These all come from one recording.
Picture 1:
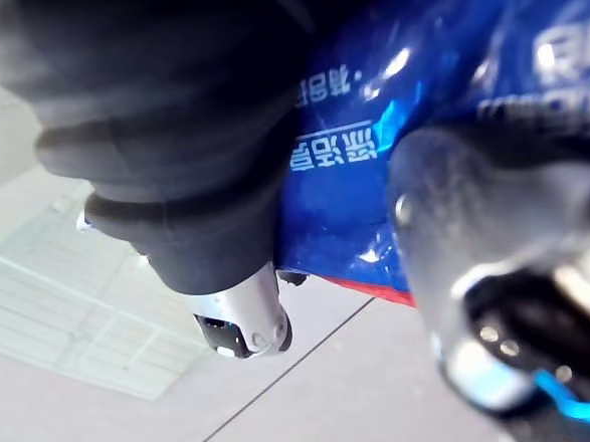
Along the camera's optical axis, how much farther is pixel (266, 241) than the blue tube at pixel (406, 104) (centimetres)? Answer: 2.4 centimetres
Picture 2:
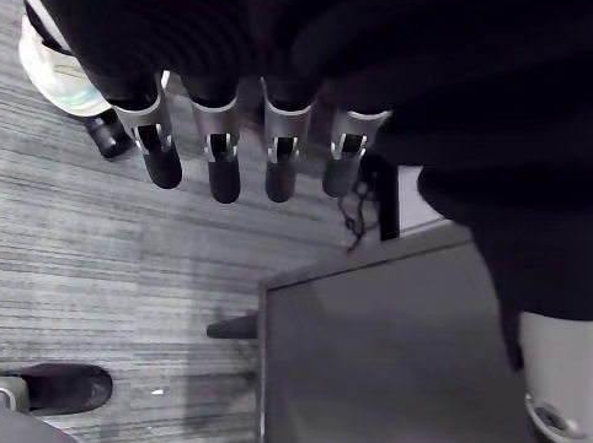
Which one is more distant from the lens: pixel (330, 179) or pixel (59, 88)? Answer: pixel (59, 88)
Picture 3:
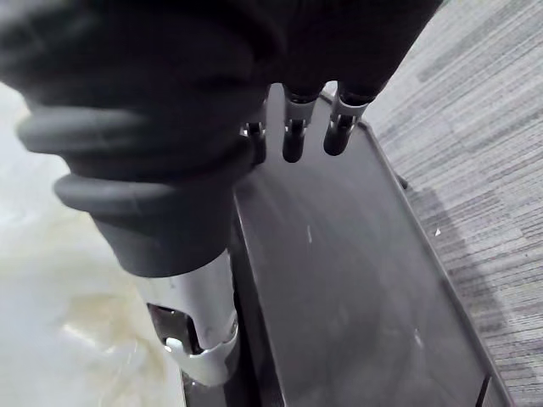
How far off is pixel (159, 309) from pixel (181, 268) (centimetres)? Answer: 1.4 centimetres
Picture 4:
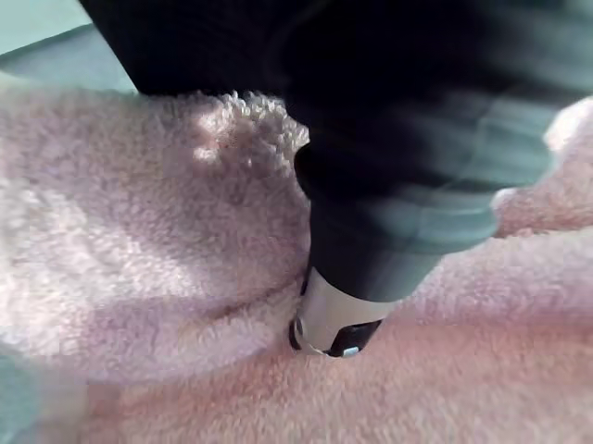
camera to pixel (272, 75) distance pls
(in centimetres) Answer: 7.5 centimetres
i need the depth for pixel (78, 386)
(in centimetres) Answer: 13.3 centimetres
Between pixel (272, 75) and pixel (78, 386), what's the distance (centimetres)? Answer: 16.4 centimetres
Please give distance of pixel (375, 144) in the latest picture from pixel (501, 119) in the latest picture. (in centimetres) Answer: 2.6 centimetres
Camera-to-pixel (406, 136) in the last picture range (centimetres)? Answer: 6.2 centimetres
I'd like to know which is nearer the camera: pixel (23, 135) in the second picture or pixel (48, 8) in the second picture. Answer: pixel (48, 8) in the second picture
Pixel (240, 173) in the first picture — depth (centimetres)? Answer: 6.7 centimetres
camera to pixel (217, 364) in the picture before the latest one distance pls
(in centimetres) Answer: 7.8 centimetres
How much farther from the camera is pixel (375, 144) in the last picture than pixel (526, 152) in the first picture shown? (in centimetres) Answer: 2.7 centimetres
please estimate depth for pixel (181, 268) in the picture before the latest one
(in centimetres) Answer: 6.2 centimetres
